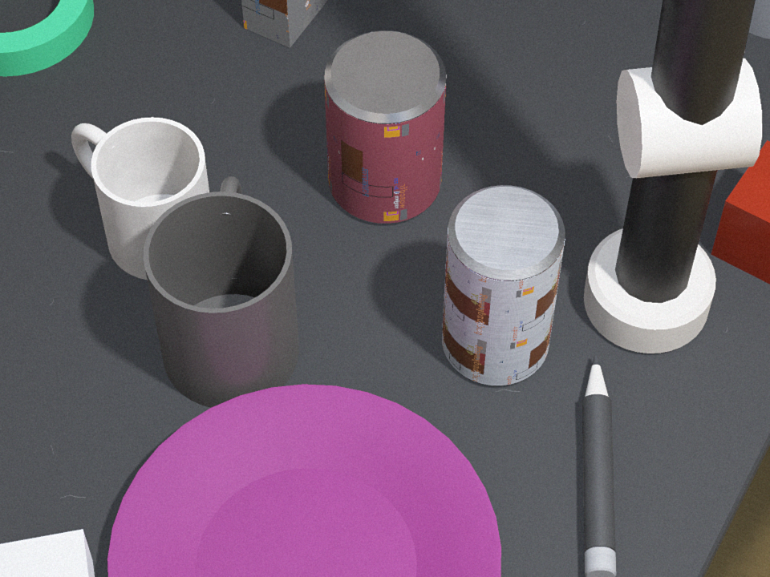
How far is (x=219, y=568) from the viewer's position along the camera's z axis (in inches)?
39.35

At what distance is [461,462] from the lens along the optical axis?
3.341 feet

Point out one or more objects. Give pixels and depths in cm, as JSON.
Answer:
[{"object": "mug", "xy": [217, 272], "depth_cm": 108.3}]

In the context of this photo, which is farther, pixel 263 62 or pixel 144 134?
pixel 263 62

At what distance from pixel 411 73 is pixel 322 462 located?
240 millimetres

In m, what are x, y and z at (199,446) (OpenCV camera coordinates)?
(-0.108, 0.092, 1.029)

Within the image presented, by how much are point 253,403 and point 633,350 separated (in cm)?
23.5

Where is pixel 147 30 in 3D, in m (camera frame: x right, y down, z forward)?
(-0.166, -0.180, 1.233)

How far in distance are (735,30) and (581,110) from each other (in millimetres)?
319

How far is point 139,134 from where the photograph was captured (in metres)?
1.095

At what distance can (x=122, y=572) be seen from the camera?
0.981 meters

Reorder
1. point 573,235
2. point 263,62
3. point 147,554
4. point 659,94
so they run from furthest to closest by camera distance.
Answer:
point 263,62, point 573,235, point 147,554, point 659,94

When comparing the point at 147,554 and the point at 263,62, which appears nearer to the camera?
the point at 147,554

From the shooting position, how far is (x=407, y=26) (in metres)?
1.236

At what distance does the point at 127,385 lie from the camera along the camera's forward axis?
1071mm

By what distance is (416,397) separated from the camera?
106.7 cm

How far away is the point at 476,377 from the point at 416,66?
7.58 inches

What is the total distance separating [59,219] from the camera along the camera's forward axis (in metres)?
1.141
